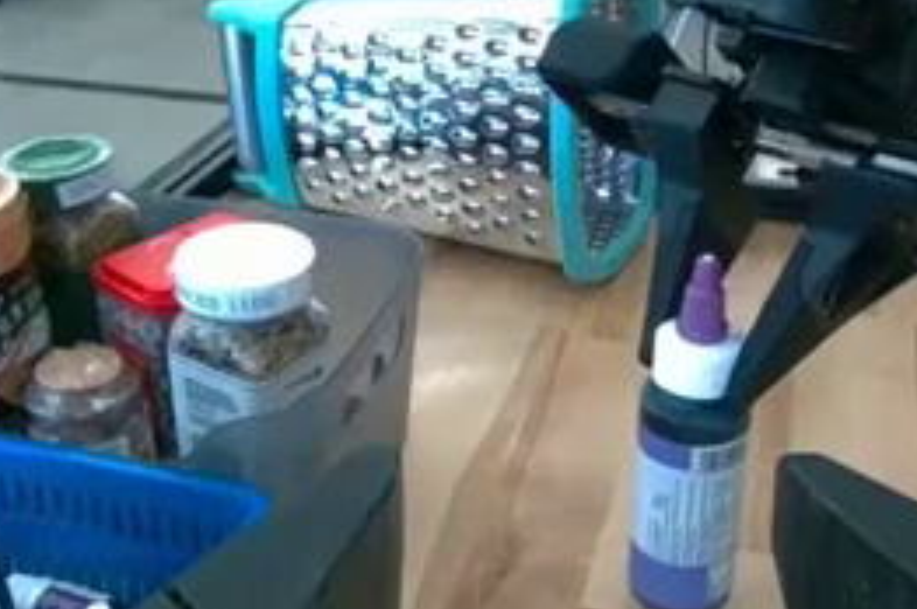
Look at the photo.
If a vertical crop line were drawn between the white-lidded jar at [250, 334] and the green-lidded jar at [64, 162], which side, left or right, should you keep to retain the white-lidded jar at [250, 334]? right
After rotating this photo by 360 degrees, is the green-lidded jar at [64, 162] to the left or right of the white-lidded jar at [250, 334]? left
